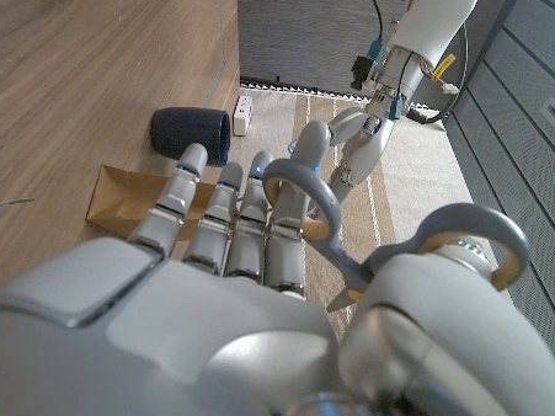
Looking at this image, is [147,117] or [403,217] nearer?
[147,117]

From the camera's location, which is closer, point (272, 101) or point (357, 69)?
point (357, 69)

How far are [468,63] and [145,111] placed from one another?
2444mm

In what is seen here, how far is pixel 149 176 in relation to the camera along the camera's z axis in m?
0.318

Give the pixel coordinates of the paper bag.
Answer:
(121,193)

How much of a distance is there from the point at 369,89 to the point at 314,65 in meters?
1.878

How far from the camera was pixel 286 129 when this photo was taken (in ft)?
3.389

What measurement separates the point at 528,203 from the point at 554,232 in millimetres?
207

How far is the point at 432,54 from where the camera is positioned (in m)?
0.351

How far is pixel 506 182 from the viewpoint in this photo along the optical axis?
1625mm

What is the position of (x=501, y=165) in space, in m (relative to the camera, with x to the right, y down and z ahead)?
(1.419, -0.248, 1.689)

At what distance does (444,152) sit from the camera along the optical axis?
1016 millimetres

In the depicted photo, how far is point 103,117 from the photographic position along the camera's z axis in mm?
311

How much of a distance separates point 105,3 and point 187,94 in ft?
0.823

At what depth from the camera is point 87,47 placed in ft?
0.910

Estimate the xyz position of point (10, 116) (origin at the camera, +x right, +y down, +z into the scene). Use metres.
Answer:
(-0.197, -0.062, 0.210)

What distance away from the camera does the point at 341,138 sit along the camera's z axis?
14.94 inches
